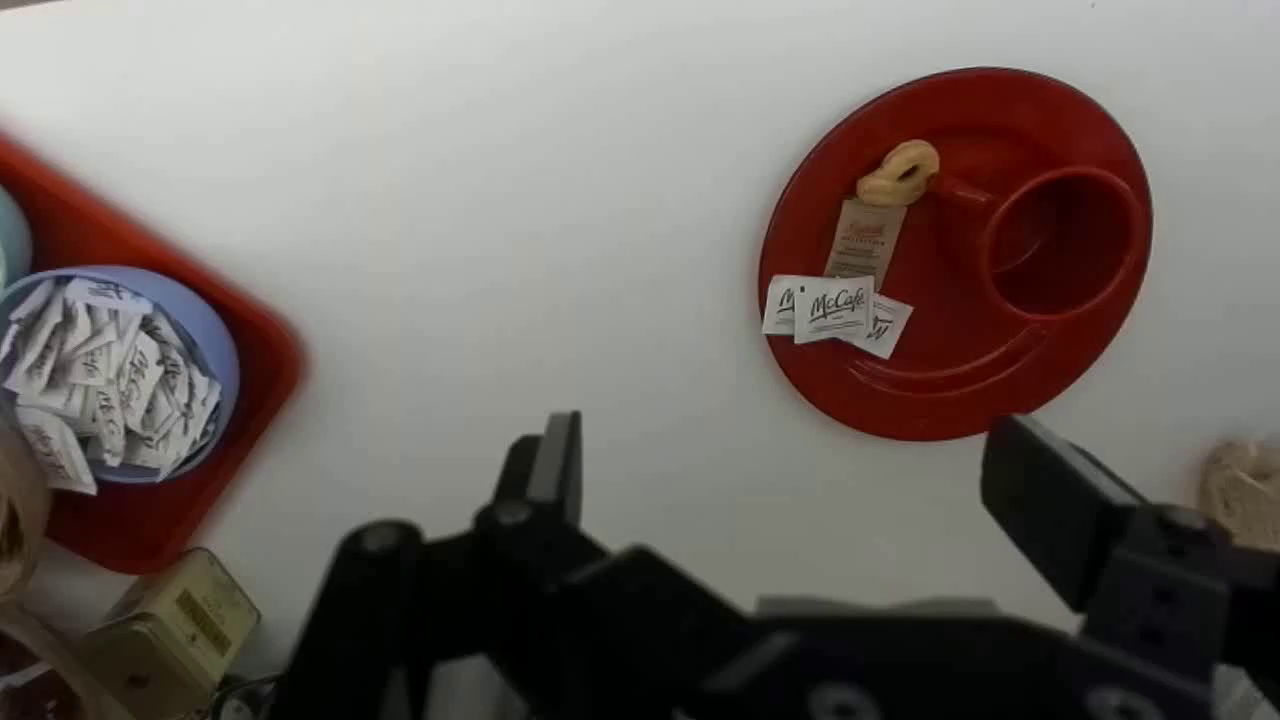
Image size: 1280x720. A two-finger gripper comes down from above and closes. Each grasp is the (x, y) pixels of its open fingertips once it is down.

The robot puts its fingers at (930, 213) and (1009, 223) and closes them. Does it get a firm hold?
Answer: Yes

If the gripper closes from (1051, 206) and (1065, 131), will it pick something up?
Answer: Yes

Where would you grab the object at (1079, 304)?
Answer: [[1034, 268], [1037, 330]]

